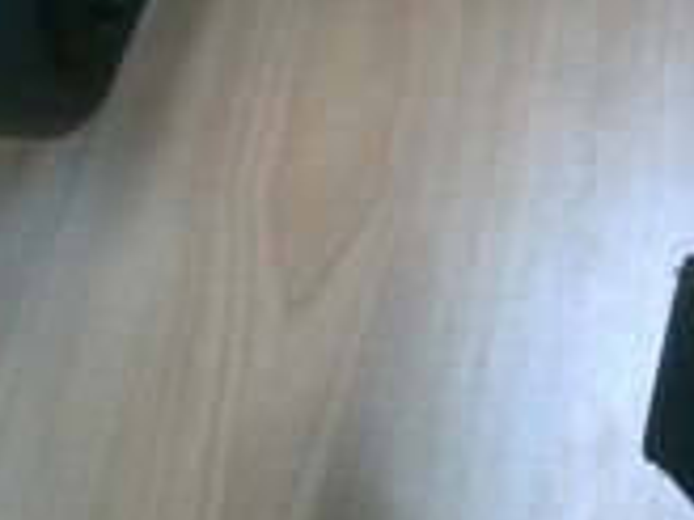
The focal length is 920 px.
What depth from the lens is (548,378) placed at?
0.585ft

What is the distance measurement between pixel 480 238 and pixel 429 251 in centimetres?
1.0

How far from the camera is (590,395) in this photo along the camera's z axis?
17.8 centimetres

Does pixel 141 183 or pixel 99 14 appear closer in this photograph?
pixel 99 14

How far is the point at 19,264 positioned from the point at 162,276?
30 mm

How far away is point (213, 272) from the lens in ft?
0.59

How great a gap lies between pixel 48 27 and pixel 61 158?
89 mm

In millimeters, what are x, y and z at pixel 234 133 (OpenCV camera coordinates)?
(-24, -27, 192)

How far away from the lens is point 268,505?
165 mm

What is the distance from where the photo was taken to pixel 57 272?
17.8cm

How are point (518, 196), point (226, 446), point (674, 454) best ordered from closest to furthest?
point (674, 454), point (226, 446), point (518, 196)

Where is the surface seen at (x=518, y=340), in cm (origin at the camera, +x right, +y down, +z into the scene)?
(3.1, 1.5, 18.1)

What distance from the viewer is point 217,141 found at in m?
0.19

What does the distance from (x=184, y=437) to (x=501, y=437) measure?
0.06 meters

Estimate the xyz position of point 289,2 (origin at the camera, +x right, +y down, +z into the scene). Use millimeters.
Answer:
(-13, -57, 205)

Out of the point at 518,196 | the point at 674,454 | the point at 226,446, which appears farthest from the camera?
the point at 518,196

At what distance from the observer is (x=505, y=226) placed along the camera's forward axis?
0.620 feet

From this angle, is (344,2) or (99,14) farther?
(344,2)

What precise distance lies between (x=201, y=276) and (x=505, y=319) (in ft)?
0.19

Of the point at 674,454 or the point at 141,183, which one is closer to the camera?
the point at 674,454

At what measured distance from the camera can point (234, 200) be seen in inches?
7.35

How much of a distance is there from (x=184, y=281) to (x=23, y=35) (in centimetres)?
8.4

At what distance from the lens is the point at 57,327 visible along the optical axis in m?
0.17
